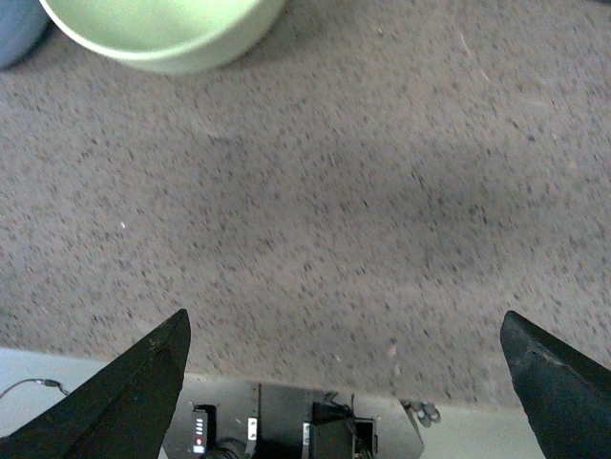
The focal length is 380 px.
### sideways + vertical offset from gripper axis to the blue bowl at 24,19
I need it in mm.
left by 168 mm and up by 68 mm

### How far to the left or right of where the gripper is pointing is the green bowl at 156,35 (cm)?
left by 9.9 cm

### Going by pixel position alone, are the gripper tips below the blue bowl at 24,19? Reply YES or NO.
YES

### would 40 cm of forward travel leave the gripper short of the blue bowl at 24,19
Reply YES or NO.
NO

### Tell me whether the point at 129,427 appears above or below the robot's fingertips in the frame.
below

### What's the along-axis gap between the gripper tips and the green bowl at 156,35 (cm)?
18.0 cm

